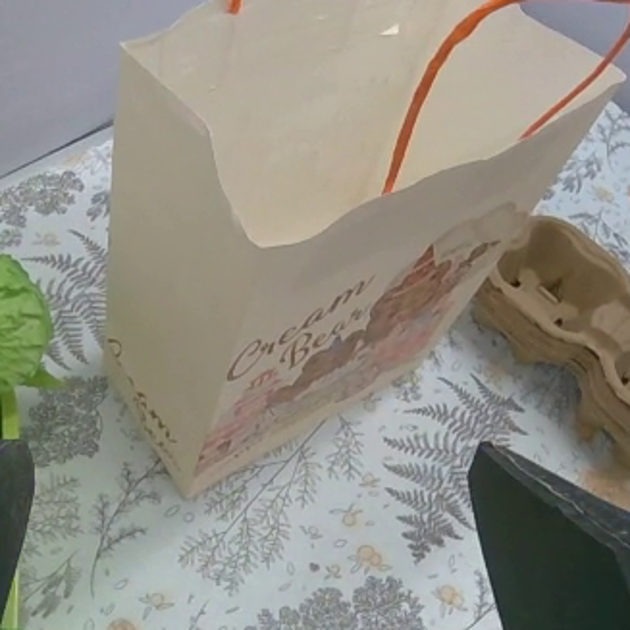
<question>distance from camera to the bag at <301, 245>, in centimetres? Answer in a sentence.</question>
<answer>In camera coordinates, the bag at <301, 245> has a depth of 27.3 cm.</answer>
<question>In the photo, does the bag at <301, 245> appear to the left of the hand?</question>
<answer>no</answer>
